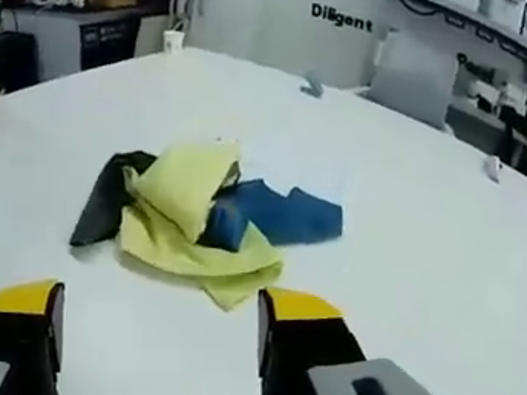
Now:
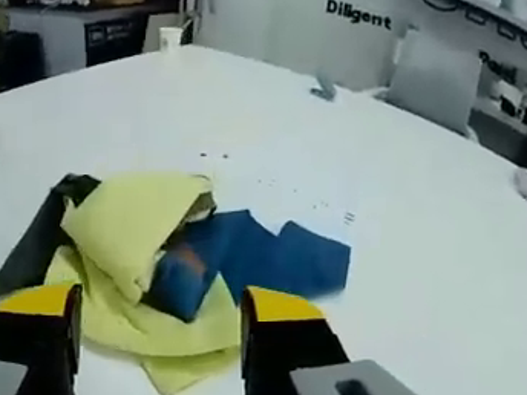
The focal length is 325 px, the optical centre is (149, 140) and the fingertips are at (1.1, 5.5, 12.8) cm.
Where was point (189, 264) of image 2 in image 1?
[231, 212]
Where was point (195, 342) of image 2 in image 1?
[242, 265]
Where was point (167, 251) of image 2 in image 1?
[216, 201]
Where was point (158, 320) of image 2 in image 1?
[212, 253]
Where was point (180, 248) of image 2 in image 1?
[223, 201]
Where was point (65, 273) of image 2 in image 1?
[133, 226]
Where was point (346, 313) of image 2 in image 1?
[344, 260]
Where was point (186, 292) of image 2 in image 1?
[231, 231]
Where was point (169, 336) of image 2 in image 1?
[221, 264]
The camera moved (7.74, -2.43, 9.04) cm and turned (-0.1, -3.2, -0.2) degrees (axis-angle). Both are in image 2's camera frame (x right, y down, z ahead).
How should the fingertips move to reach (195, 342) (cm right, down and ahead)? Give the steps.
Same point in image 1: (242, 265)
Lens distortion: too large to triangulate
Depth ≈ 20.8 cm
Right of the camera ≈ 3.4 cm
Down from the camera ≈ 15.2 cm
From the fingertips = (right, down, depth) - fingertips = (3.4, 15.2, 20.8) - (1.1, 5.5, 12.8) = (2.3, 9.7, 8.0) cm
Between the fingers? no
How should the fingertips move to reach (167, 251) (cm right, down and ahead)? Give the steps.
Same point in image 1: (216, 201)
Lens distortion: small
With the camera's turn undone = (216, 201) rotated by (0.1, 3.2, 0.2) degrees = (235, 201)
Shift in x = 235 - 167 = 68 px
Pixels from centre = 235 - 149 = 86 px
Depth = (focal length * move right - pixels from centre * move ahead) / shift = (325 * 7.74 - 86 * 9.04) / 68 = (2515.5 - 777.44) / 68 = 1738.06 / 68 = 25.6 cm
Right of the camera ≈ 1.5 cm
Down from the camera ≈ 9.2 cm
From the fingertips = (right, down, depth) - fingertips = (1.5, 9.2, 25.6) - (1.1, 5.5, 12.8) = (0.4, 3.7, 12.8) cm
Between the fingers? no
